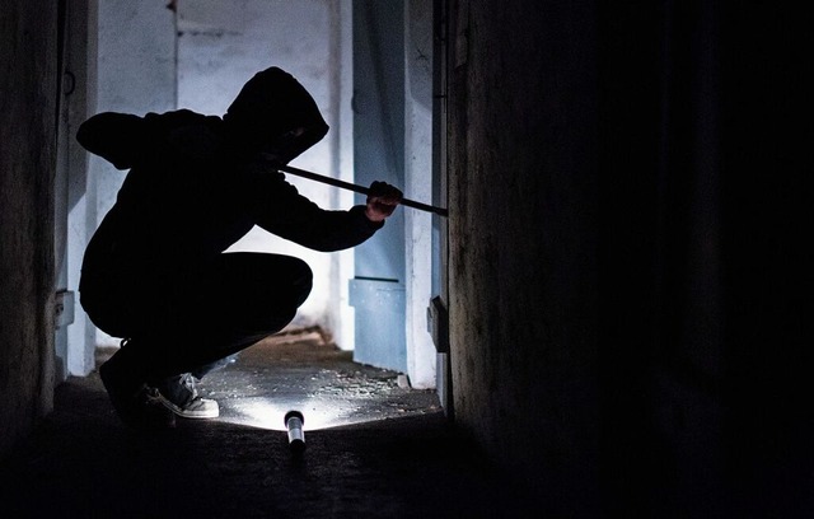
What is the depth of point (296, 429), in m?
3.519
